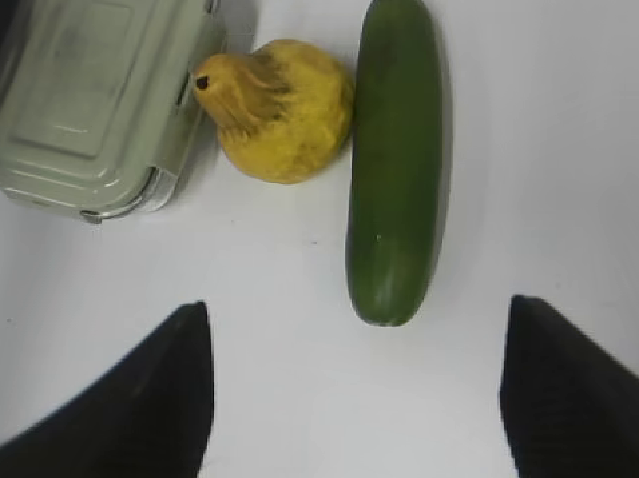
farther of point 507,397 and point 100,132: point 100,132
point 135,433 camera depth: 86 mm
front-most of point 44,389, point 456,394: point 456,394
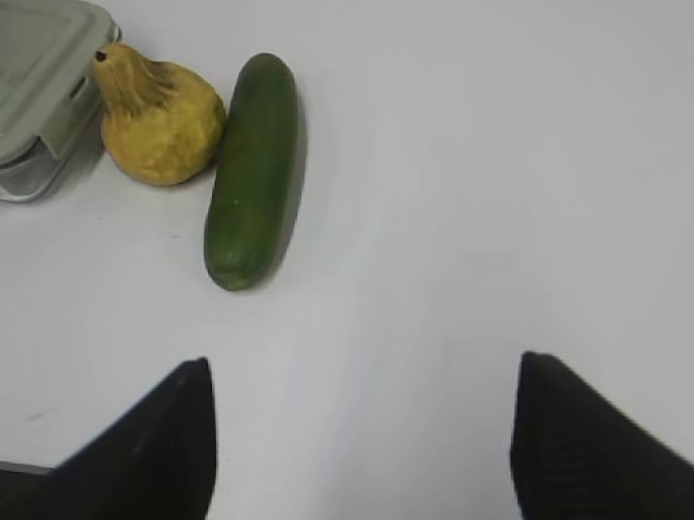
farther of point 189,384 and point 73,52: point 73,52
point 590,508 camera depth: 88 mm
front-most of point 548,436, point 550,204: point 548,436
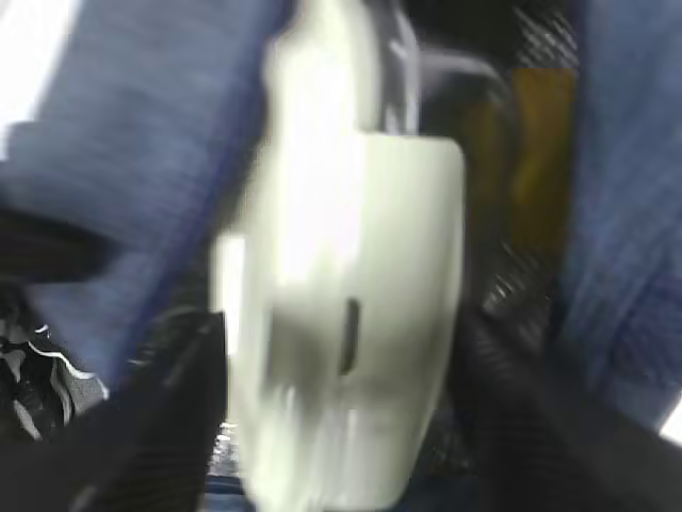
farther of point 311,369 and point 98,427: point 311,369
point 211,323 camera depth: 109 mm
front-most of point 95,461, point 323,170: point 95,461
